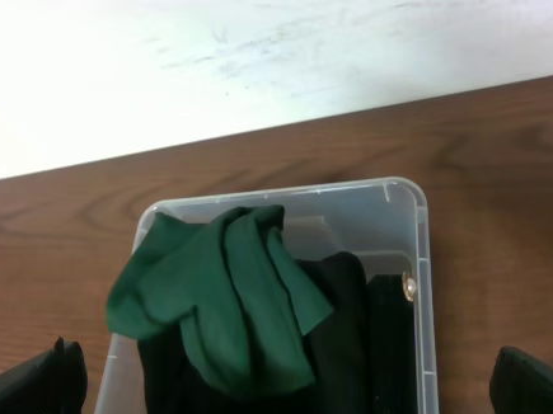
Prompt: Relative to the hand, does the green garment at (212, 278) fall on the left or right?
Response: left

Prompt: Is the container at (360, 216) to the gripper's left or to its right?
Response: right

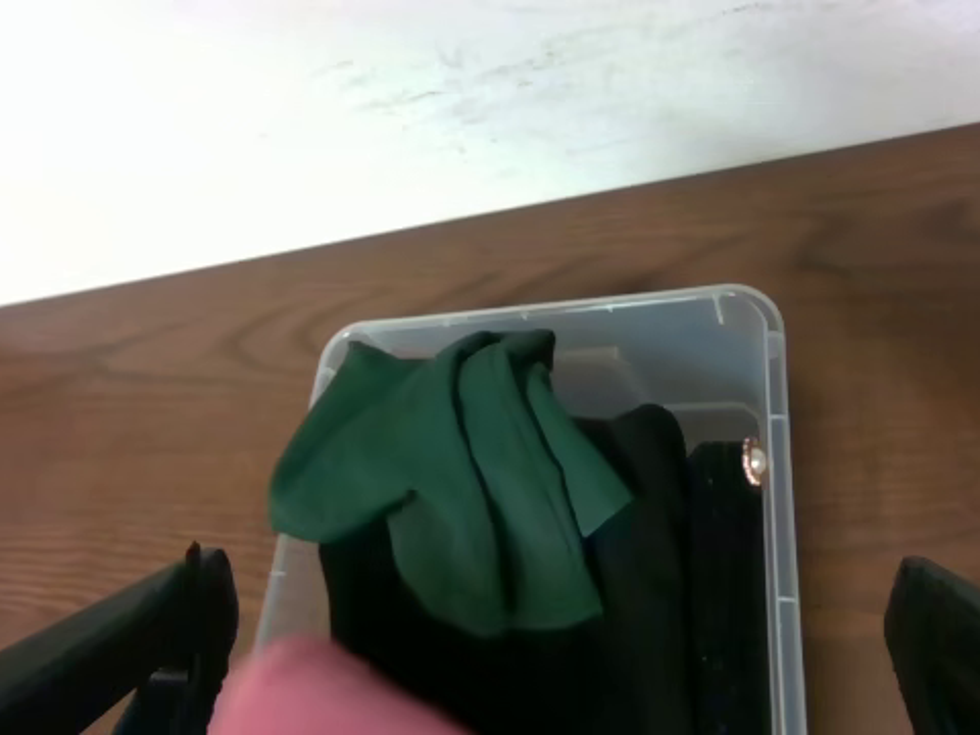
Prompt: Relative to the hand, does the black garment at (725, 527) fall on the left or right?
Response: right

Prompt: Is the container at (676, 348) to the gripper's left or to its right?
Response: right

